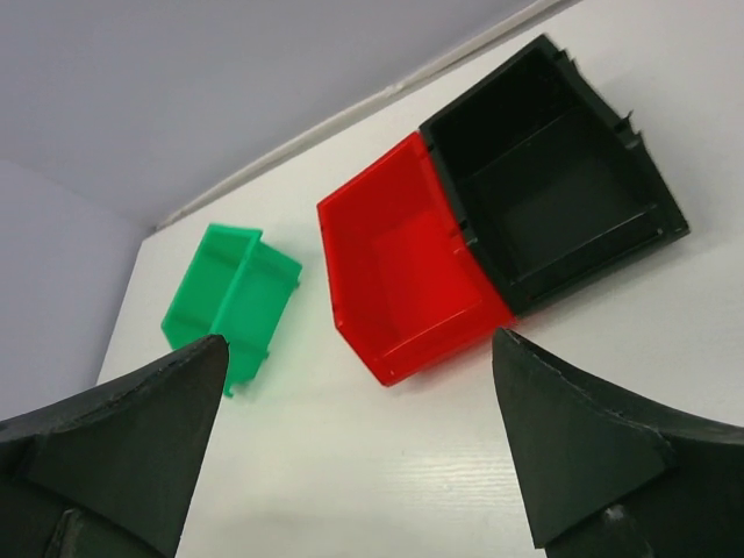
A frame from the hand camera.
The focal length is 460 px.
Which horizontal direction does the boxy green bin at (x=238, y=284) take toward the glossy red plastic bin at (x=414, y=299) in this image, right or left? right
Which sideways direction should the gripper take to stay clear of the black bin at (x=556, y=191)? left
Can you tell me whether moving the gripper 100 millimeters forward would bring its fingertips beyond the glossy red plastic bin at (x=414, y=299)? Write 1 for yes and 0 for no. 0
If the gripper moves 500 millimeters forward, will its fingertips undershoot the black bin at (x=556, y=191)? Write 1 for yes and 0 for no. 0
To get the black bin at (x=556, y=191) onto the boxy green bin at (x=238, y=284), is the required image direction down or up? down
